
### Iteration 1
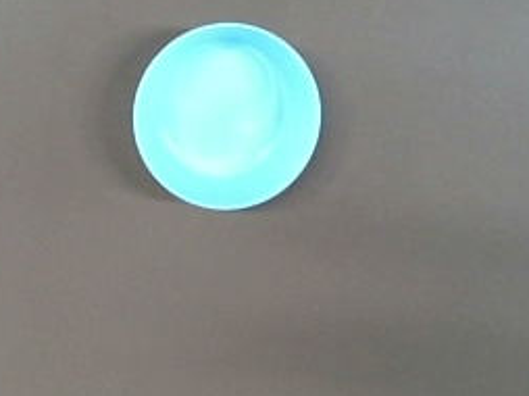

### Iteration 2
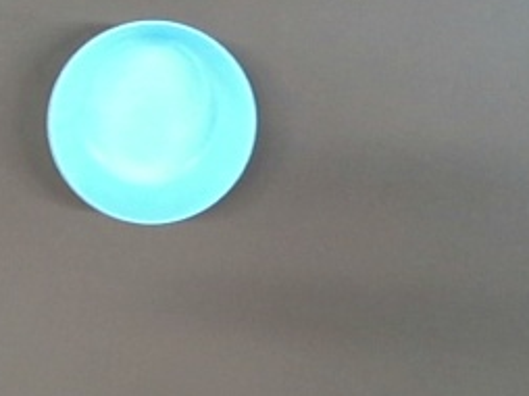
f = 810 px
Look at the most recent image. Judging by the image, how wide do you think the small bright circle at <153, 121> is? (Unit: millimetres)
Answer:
124
